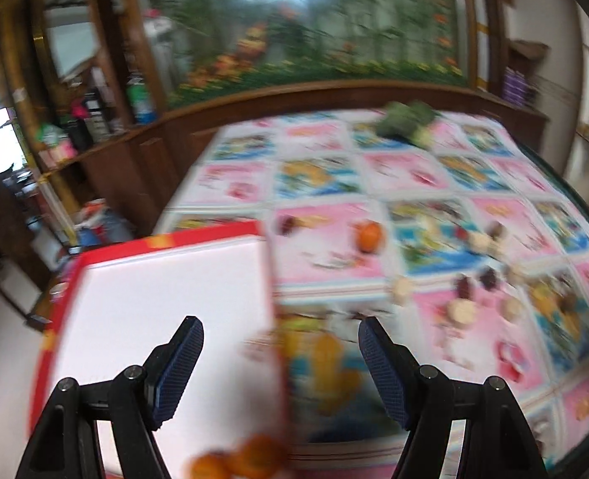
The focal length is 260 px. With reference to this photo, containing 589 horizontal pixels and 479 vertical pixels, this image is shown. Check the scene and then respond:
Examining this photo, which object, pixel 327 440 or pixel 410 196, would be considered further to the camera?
pixel 410 196

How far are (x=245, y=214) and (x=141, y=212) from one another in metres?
1.445

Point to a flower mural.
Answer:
[325, 48]

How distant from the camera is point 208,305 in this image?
23.4 cm

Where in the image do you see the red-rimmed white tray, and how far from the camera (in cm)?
(79, 278), 25.4 cm

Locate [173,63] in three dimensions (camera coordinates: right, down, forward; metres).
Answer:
(-0.648, -0.981, 1.069)

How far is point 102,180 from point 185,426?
1.665 meters

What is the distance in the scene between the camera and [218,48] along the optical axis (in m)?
1.026

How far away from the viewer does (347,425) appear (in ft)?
0.493

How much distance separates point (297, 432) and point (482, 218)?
0.337 m

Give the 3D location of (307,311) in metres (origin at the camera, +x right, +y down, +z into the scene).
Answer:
(0.012, 0.066, 0.231)

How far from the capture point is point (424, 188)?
1.146 feet

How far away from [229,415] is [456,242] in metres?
0.295

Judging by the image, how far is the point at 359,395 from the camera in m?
0.167

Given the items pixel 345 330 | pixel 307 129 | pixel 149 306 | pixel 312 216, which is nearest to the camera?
pixel 345 330

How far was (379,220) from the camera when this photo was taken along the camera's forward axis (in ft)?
1.010

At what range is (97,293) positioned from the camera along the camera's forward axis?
0.808ft

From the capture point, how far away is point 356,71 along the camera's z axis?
1.121 metres

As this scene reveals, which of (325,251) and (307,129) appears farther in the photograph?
(307,129)
